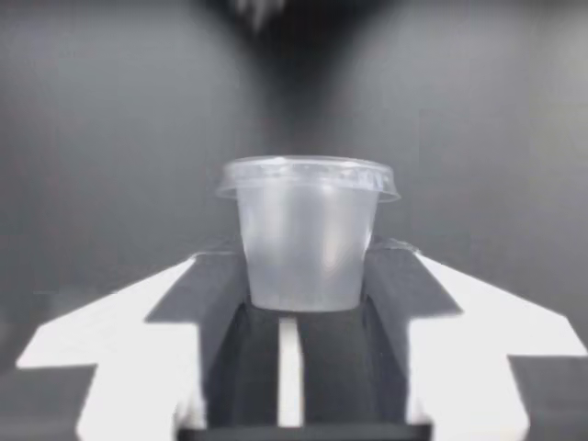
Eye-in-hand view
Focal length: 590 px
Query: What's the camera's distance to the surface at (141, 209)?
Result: Around 29.2 cm
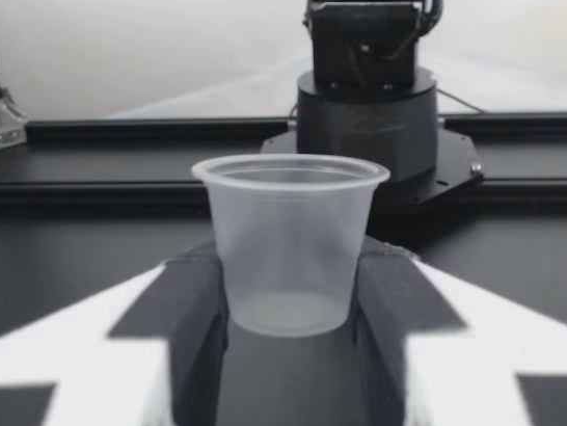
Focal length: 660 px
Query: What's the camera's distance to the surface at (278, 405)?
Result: Around 36.1 cm
